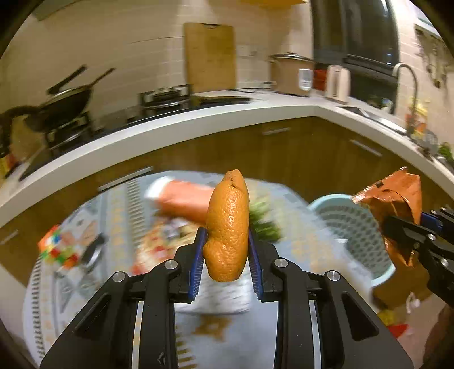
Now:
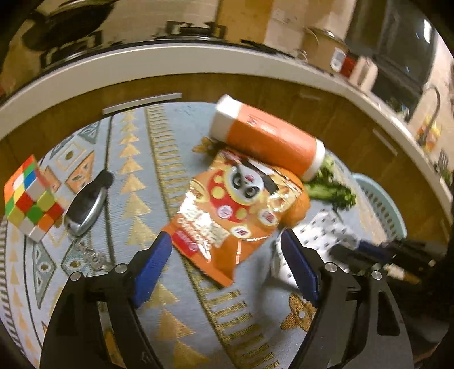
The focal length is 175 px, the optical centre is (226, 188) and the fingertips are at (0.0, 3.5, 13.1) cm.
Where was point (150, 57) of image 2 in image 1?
[123, 144]
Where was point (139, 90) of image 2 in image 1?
[121, 170]
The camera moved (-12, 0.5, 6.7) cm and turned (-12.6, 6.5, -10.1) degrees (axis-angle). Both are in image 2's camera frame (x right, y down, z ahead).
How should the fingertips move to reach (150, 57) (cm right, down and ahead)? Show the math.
Match in image 1: (123, 144)
Lens distortion: too large to triangulate
Estimated depth ≈ 19.1 cm
Right of the camera ≈ -11.6 cm
Down from the camera ≈ -19.8 cm
Offset = (right, down, depth) - fingertips = (-11.6, -19.8, 19.1) - (0.0, 3.5, 13.1) = (-11.6, -23.3, 6.0) cm
Would the fingertips close on that exact spot? no
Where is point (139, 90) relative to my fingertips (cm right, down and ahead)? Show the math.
Match in image 1: (121, 170)
Lens distortion: too large to triangulate
Estimated depth ≈ 23.2 cm
Right of the camera ≈ -14.5 cm
Down from the camera ≈ -16.2 cm
Offset = (right, down, depth) - fingertips = (-14.5, -16.2, 23.2) - (0.0, 3.5, 13.1) = (-14.5, -19.7, 10.1) cm
Would the fingertips close on that exact spot? no
